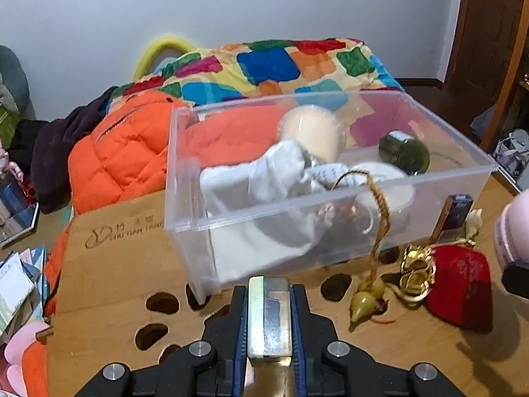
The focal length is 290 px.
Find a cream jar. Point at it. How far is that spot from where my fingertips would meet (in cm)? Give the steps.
Where the fingertips would meet: at (270, 296), depth: about 13.1 cm
Cream jar: at (313, 131), depth: about 23.3 cm
Ahead = object depth - fingertip depth = 23.3 - 13.1 = 10.2 cm
Right of the fingertips: about 3.6 cm
Down from the fingertips: about -11.2 cm
Distance = sqrt(ahead^2 + right^2 + down^2) = sqrt(10.2^2 + 3.6^2 + (-11.2)^2) = 15.6 cm
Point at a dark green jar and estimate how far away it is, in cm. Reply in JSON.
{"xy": [406, 152], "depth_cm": 24.0}
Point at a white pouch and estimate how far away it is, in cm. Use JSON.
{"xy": [271, 173], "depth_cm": 17.5}
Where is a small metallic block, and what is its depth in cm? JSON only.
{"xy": [269, 322], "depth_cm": 10.2}
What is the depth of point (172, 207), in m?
0.145
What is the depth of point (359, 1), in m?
1.365
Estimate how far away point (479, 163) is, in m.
0.199
